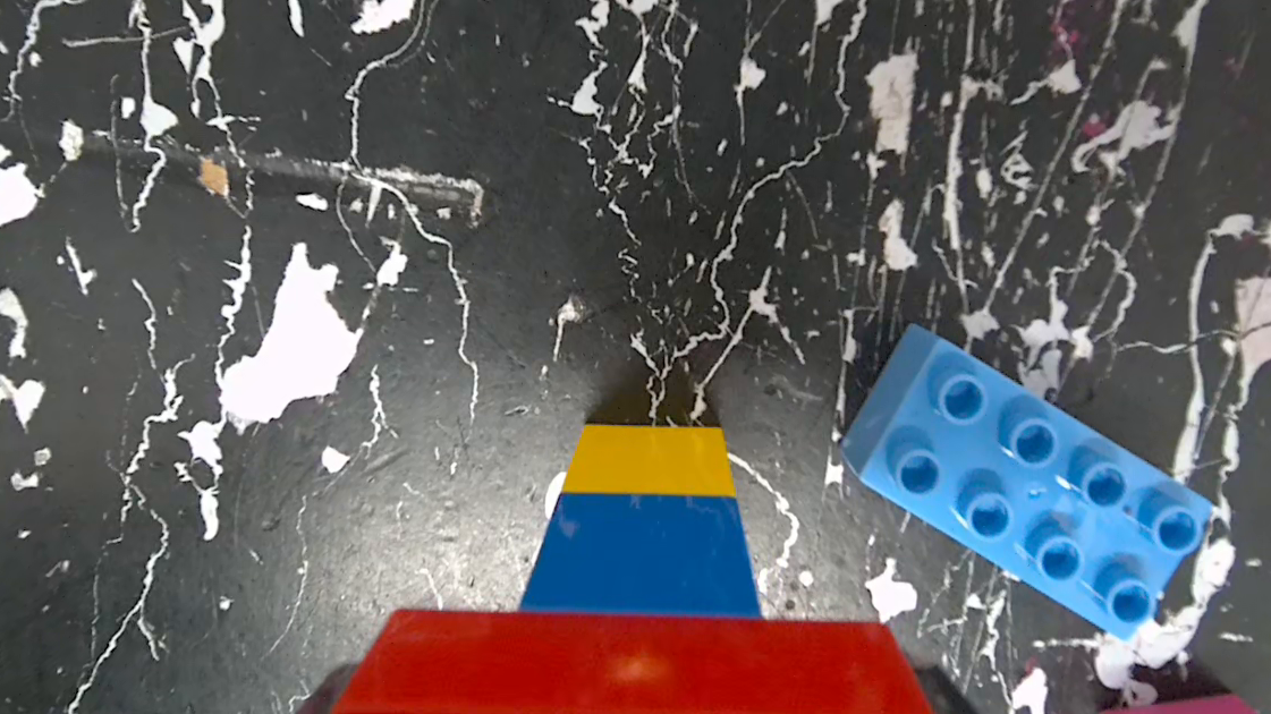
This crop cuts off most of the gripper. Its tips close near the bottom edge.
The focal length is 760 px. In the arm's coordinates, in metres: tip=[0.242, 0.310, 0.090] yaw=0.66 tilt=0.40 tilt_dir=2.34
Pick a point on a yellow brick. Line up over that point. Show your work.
Yellow brick: at (651, 461)
Where the gripper would land: (652, 702)
Gap right in the picture ≈ -0.003 m
Gap up in the picture ≈ 0.011 m
Picture right, in the arm's axes = (cos(yaw), sin(yaw)) = (cos(0.66), sin(0.66)) = (0.790, 0.613)
Picture up, in the arm's axes = (-sin(yaw), cos(yaw)) = (-0.613, 0.790)
Move = gap right * picture right + gap up * picture up = -0.003 * (0.790, 0.613) + 0.011 * (-0.613, 0.790) = (-0.009, 0.007) m
Goal = tip + move = (0.242, 0.310) + (-0.009, 0.007) = (0.233, 0.317) m
Distance to move = sqrt((-0.009)^2 + 0.007^2) = 0.011 m
Already lined up (within 0.02 m)? 0.011 < 0.02, so yes
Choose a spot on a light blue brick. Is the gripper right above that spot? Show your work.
Light blue brick: at (1031, 484)
Where the gripper would land: (652, 702)
Gap right in the picture ≈ 0.073 m
Gap up in the picture ≈ 0.006 m
Picture right, in the arm's axes = (cos(yaw), sin(yaw)) = (cos(0.66), sin(0.66)) = (0.790, 0.613)
Picture up, in the arm's axes = (-sin(yaw), cos(yaw)) = (-0.613, 0.790)
Move = gap right * picture right + gap up * picture up = 0.073 * (0.790, 0.613) + 0.006 * (-0.613, 0.790) = (0.054, 0.049) m
Goal = tip + move = (0.242, 0.310) + (0.054, 0.049) = (0.296, 0.359) m
Distance to move = sqrt(0.054^2 + 0.049^2) = 0.073 m
Lined up (within 0.02 m)? 0.073 >= 0.02, so no
